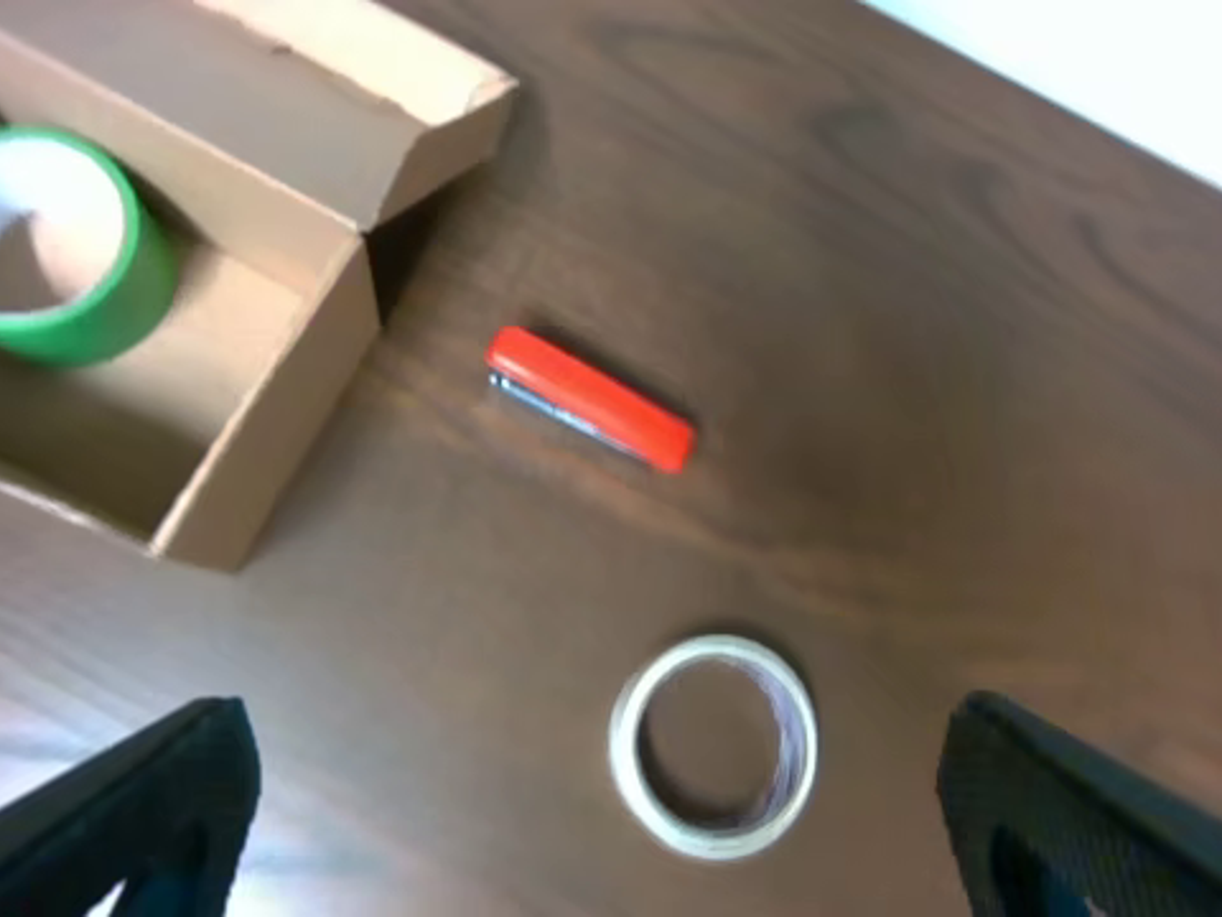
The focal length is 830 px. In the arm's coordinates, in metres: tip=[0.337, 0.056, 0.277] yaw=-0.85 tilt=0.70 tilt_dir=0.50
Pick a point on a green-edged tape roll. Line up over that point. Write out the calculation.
Green-edged tape roll: pixel (31, 253)
Where the gripper would land: (479, 692)
Offset right in the image ~ -0.210 m
Offset up in the image ~ 0.191 m
Image right, in the arm's axes = (cos(yaw), sin(yaw)) = (cos(-0.85), sin(-0.85)) = (0.660, -0.751)
Image up, in the arm's axes = (-sin(yaw), cos(yaw)) = (0.751, 0.660)
Move = offset right * image right + offset up * image up = -0.210 * (0.660, -0.751) + 0.191 * (0.751, 0.660) = (0.005, 0.284) m
New position = tip + move = (0.337, 0.056) + (0.005, 0.284) = (0.342, 0.340) m
Length of the move = sqrt(0.005**2 + 0.284**2) = 0.284 m
Already lined up (within 0.02 m)? 0.284 >= 0.02, so no
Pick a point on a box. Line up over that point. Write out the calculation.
Box: pixel (281, 138)
Where the gripper would land: (479, 692)
Offset right in the image ~ -0.089 m
Offset up in the image ~ 0.208 m
Image right, in the arm's axes = (cos(yaw), sin(yaw)) = (cos(-0.85), sin(-0.85)) = (0.660, -0.751)
Image up, in the arm's axes = (-sin(yaw), cos(yaw)) = (0.751, 0.660)
Move = offset right * image right + offset up * image up = -0.089 * (0.660, -0.751) + 0.208 * (0.751, 0.660) = (0.097, 0.204) m
New position = tip + move = (0.337, 0.056) + (0.097, 0.204) = (0.434, 0.260) m
Length of the move = sqrt(0.097**2 + 0.204**2) = 0.226 m
Already lined up (within 0.02 m)? 0.226 >= 0.02, so no
